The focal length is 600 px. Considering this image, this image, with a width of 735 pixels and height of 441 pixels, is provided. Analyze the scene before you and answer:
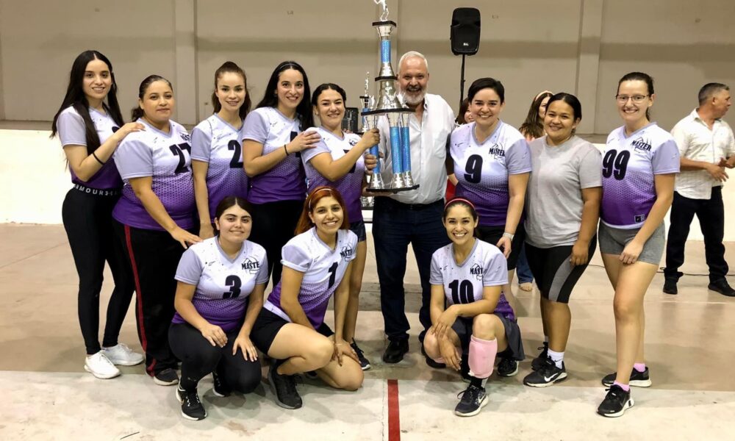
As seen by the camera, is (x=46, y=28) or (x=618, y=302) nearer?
(x=618, y=302)

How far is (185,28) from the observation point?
1093cm

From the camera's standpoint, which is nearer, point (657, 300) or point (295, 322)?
point (295, 322)

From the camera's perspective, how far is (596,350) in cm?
354

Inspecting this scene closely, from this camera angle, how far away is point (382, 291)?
3.38 metres

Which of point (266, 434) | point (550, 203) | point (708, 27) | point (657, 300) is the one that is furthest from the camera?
point (708, 27)

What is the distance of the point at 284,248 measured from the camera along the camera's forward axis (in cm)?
281

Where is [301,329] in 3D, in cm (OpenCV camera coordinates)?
(-31, 51, 280)

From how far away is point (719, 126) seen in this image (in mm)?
4770

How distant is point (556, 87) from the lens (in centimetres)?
1122

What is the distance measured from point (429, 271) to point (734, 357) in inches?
72.3

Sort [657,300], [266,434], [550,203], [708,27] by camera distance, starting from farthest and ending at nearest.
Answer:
[708,27] → [657,300] → [550,203] → [266,434]

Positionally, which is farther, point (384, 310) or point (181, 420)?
point (384, 310)

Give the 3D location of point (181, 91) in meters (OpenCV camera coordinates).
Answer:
(-3.48, -2.42, 11.20)

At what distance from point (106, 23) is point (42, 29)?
1.22 metres

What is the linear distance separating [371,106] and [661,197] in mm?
1418

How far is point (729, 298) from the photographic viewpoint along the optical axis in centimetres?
466

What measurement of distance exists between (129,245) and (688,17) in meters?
11.3

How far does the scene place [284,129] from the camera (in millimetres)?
3051

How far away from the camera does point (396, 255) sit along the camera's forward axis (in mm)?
3301

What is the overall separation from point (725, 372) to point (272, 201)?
2.59 m

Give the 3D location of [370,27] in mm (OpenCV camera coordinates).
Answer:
(47, -3562, 11016)

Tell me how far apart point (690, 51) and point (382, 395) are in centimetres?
1081
